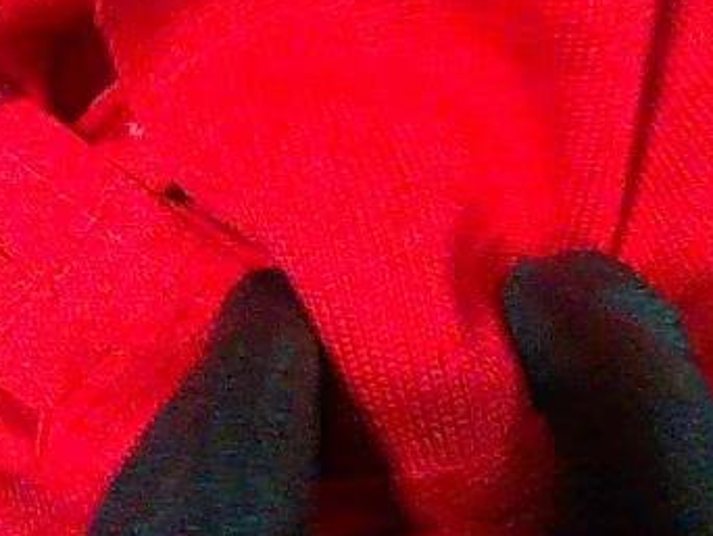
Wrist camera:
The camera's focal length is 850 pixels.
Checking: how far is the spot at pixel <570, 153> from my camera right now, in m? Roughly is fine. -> 0.10 meters.
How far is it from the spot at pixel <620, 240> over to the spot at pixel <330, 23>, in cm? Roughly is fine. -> 4 centimeters.
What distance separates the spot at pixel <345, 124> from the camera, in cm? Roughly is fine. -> 9 centimeters.
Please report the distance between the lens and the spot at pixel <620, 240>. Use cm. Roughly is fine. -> 10 centimeters.
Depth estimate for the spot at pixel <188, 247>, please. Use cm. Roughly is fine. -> 10 centimeters.
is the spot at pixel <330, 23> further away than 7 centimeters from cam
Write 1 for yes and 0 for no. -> 1
